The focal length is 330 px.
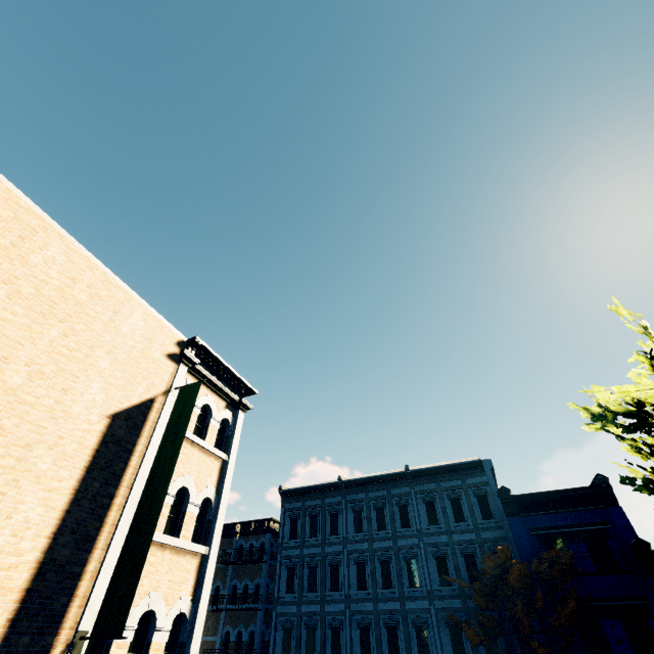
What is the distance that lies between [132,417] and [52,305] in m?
3.03

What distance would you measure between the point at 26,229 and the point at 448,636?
80.2ft

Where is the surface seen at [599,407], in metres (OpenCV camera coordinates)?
(7.59, 2.23, 9.11)

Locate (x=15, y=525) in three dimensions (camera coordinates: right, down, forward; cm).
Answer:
(-514, 329, 541)

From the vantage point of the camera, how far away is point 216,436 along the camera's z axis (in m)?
10.5

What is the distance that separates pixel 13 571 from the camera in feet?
17.1

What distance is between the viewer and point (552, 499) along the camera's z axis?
18.3 metres

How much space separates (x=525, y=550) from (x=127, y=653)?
19071 millimetres

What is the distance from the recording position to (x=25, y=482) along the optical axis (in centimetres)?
567

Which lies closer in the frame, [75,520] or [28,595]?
[28,595]

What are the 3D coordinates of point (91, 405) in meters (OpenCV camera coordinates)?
(-5.10, 1.69, 7.07)

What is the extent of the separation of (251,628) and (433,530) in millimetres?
13865

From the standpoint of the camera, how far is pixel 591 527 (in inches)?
673

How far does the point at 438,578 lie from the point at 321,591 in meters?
7.34

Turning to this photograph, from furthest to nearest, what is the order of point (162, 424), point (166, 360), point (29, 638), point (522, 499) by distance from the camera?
point (522, 499), point (166, 360), point (162, 424), point (29, 638)

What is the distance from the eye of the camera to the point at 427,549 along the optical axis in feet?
65.2

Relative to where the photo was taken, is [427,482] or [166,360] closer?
[166,360]

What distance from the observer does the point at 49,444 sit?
6.16 meters

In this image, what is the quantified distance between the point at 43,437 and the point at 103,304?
3270 mm

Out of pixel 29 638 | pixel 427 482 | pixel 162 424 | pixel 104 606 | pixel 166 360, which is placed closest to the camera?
pixel 29 638

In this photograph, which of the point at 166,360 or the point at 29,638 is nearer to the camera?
the point at 29,638

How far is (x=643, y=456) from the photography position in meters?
9.05

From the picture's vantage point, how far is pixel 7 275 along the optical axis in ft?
20.7
